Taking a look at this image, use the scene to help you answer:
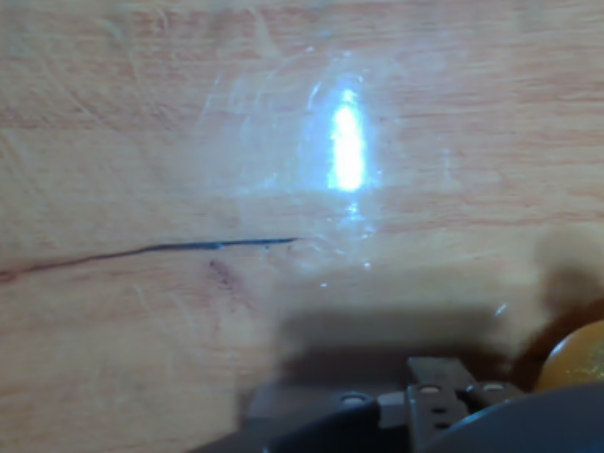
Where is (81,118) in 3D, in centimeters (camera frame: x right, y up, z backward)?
(-9.8, 4.8, -32.5)

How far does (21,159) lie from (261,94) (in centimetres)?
11.0

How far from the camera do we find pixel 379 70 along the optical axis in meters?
0.32

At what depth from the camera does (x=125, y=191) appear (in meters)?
0.32

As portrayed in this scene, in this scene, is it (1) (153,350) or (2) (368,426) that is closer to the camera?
(2) (368,426)

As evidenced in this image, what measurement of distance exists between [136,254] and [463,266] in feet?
0.47

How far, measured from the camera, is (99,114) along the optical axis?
1.066 feet

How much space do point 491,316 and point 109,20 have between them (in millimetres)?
213

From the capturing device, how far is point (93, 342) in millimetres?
324

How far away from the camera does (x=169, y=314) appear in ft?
1.06

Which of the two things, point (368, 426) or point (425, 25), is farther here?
point (425, 25)

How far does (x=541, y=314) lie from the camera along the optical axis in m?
0.32

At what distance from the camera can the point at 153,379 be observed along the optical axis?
324 millimetres

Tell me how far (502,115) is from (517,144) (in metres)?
0.01

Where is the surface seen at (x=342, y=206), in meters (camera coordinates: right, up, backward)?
(0.018, 0.009, -0.322)

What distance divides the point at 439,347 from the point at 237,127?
131 mm

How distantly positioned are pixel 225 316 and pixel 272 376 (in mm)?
33

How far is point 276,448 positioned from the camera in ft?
0.39

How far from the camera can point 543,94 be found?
0.32 meters

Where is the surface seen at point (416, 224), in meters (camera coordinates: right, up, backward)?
(0.051, 0.001, -0.321)

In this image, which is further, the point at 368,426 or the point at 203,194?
the point at 203,194
